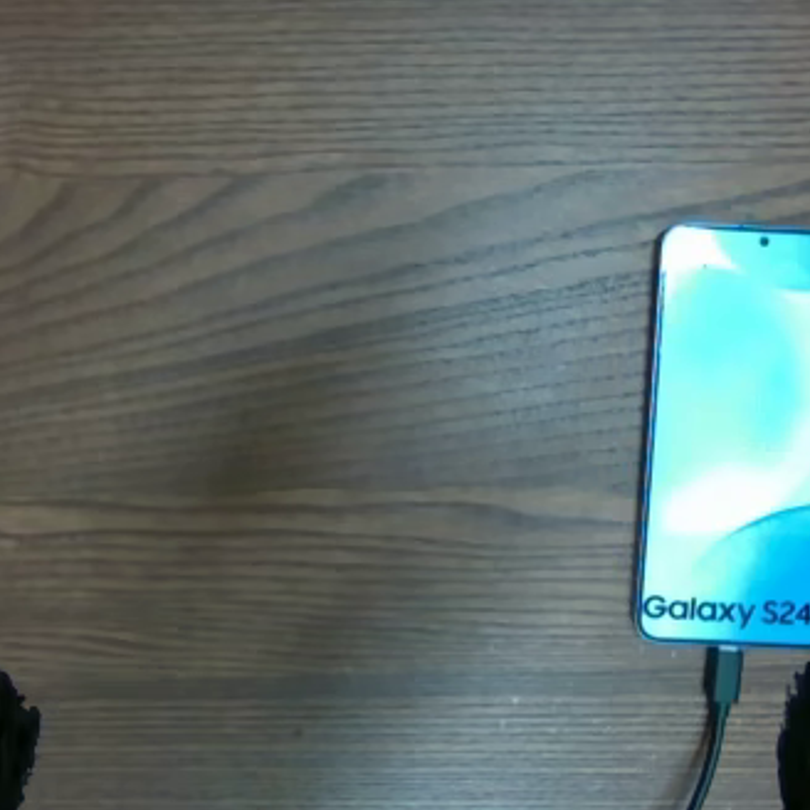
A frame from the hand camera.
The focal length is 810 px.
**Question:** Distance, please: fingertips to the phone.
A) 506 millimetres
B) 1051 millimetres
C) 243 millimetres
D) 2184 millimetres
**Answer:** C

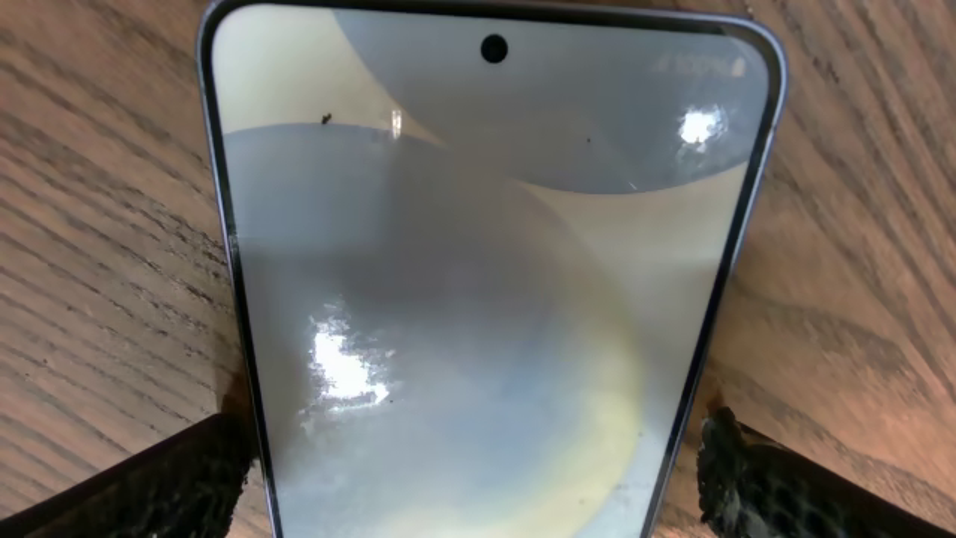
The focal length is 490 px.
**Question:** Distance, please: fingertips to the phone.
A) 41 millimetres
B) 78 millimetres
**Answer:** A

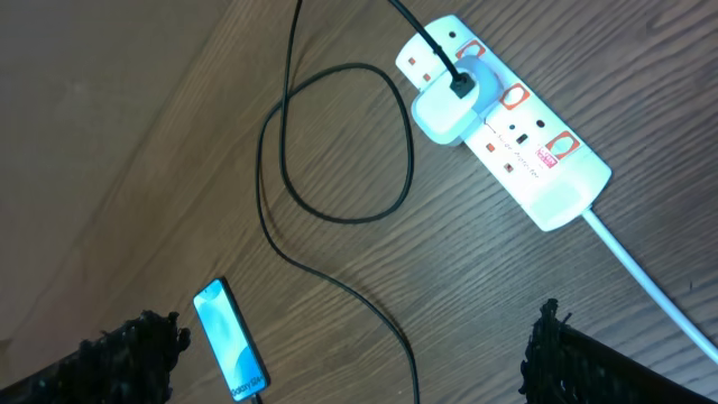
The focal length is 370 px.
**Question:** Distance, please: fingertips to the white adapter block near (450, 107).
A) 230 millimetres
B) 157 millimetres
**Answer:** A

